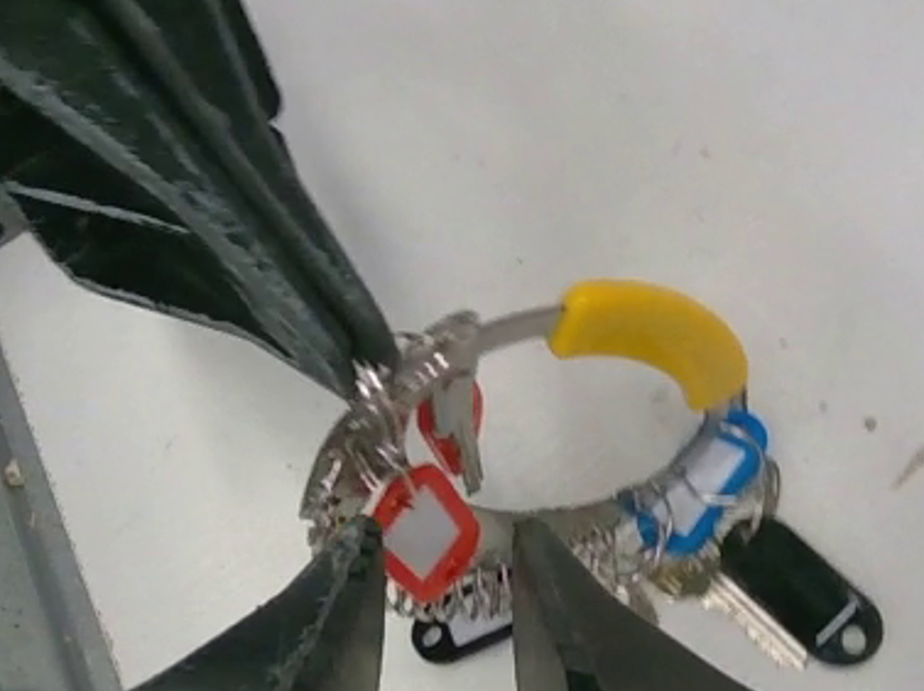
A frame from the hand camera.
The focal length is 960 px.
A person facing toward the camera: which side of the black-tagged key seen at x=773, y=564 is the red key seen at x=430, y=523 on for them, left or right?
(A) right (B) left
A
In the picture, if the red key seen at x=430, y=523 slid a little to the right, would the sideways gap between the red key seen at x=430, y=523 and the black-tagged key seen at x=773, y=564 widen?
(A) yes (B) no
B
